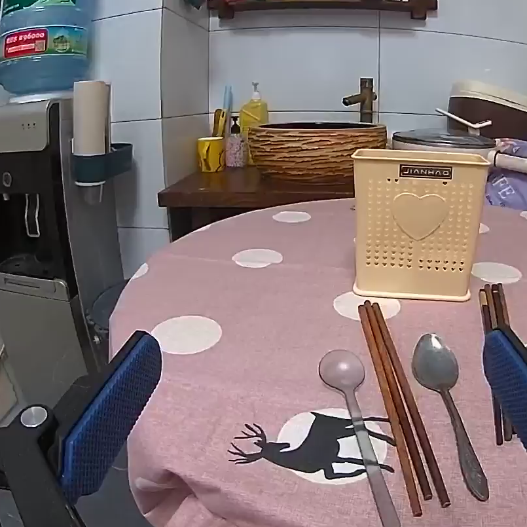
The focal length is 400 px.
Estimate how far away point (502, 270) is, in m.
0.500
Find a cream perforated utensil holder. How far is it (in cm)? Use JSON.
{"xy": [416, 228], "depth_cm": 41.1}
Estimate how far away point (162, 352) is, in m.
0.328
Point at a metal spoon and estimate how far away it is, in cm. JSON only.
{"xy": [435, 364], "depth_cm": 29.3}
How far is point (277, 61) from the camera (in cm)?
131.1
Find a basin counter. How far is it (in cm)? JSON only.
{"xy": [259, 185], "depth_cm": 101.2}
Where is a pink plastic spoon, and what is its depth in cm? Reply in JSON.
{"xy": [361, 437], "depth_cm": 23.9}
